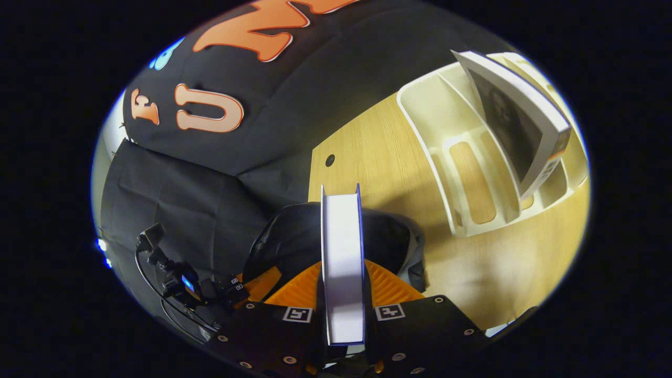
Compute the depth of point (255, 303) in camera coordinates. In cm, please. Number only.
6.6
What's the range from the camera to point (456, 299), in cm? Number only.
19.6
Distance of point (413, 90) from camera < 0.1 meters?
no
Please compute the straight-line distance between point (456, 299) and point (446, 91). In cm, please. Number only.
41.7
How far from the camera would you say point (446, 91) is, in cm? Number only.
17.0
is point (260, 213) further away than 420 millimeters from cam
yes
